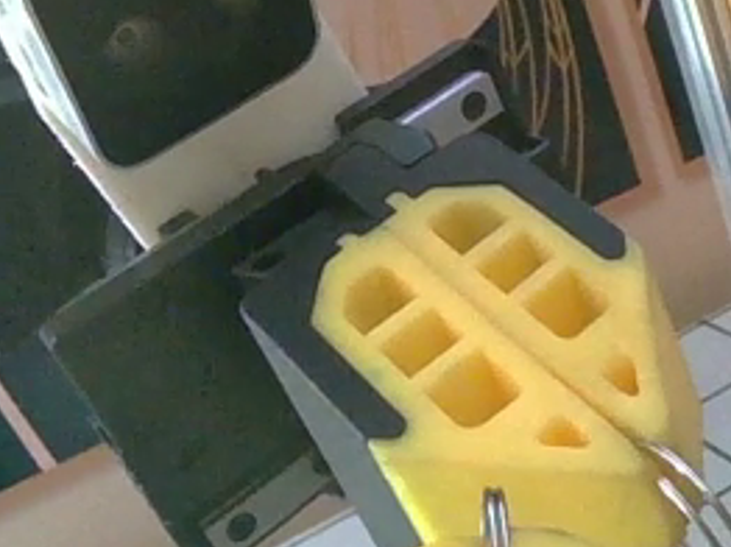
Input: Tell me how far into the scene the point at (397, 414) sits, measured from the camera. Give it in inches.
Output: Around 6.0 in
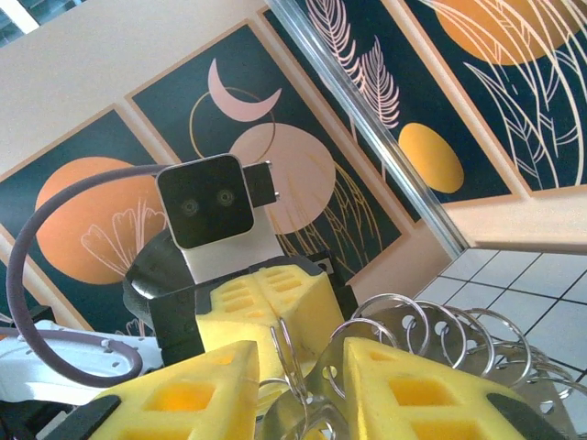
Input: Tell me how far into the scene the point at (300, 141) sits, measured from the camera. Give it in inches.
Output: Around 32.9 in
